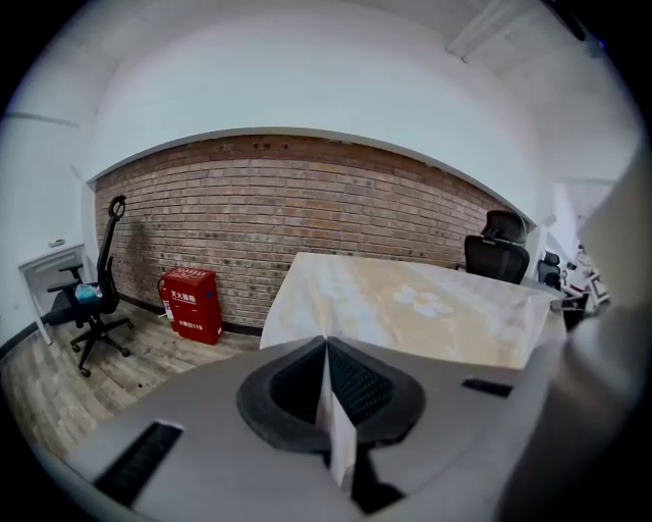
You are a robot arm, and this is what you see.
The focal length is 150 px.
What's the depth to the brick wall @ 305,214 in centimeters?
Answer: roughly 92.0 cm
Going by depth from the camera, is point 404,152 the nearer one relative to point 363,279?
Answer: no
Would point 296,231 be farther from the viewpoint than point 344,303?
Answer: yes
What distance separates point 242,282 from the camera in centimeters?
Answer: roughly 100.9 cm
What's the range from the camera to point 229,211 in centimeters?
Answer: roughly 87.5 cm
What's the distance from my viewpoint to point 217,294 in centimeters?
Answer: roughly 102.1 cm
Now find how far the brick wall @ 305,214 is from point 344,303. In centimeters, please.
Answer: roughly 70.1 cm
